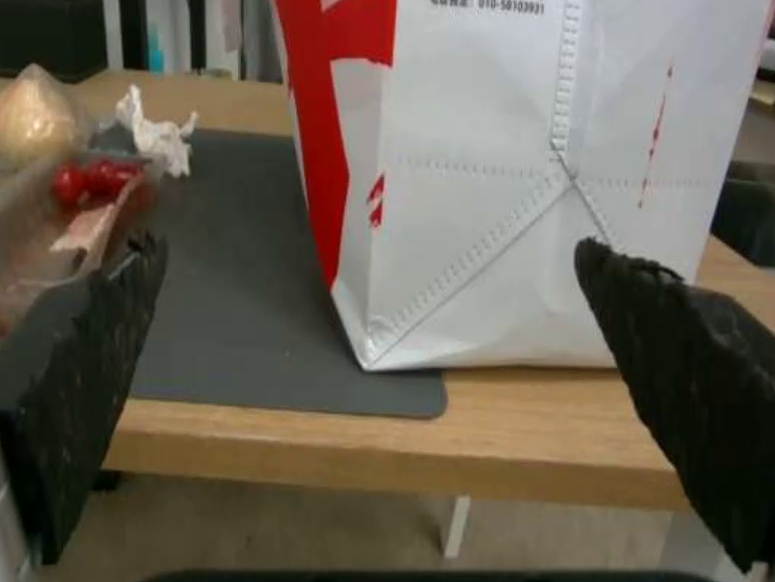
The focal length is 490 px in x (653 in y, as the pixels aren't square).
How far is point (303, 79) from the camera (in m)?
0.290
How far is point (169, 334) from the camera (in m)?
0.298
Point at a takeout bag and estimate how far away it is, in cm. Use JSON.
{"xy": [520, 66], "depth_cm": 24.2}
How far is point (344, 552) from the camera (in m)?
1.093
